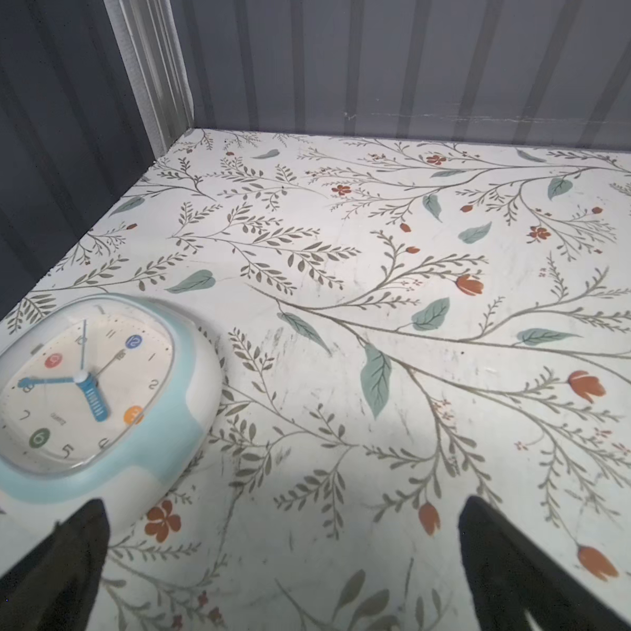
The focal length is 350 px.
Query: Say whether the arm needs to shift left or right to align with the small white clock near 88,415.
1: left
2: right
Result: 1
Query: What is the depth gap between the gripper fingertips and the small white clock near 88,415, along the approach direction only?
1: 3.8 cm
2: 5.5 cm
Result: 2
